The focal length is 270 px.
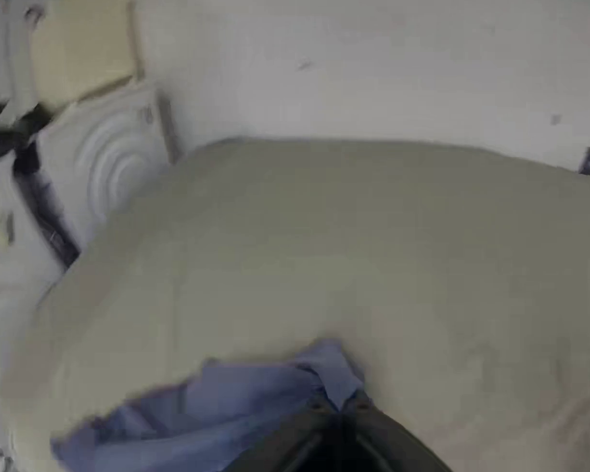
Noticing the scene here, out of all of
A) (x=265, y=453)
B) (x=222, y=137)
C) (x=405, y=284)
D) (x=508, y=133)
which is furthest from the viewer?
(x=222, y=137)

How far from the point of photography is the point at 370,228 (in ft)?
1.76

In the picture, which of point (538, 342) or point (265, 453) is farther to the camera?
point (538, 342)

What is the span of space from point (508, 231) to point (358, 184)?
0.40 meters

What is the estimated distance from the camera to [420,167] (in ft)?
2.57

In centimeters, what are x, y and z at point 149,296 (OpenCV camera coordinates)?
(-28.3, 10.4, 47.5)

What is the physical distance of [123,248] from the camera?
63.5 centimetres

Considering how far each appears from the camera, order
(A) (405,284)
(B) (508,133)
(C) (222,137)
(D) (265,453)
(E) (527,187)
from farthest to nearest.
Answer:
(C) (222,137), (B) (508,133), (E) (527,187), (A) (405,284), (D) (265,453)

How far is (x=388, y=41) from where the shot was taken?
2.471ft

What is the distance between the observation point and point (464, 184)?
2.198 ft

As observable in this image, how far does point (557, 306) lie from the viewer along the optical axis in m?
0.30

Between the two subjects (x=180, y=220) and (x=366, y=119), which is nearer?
(x=180, y=220)

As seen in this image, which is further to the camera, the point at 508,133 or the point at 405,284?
the point at 508,133

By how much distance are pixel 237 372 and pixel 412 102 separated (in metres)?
0.98

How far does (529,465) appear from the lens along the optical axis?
0.14 meters

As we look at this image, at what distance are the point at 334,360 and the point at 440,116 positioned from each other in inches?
36.70

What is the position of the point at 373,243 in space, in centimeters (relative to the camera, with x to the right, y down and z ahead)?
(14.6, 1.3, 49.5)

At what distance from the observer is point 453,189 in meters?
0.65

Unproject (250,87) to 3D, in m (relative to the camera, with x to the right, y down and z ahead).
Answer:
(-0.190, -0.576, 0.969)

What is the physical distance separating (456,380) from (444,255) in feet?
0.81

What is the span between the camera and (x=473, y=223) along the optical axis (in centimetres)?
51.4

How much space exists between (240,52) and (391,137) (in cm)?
66.0

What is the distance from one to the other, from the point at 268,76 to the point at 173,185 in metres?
0.52
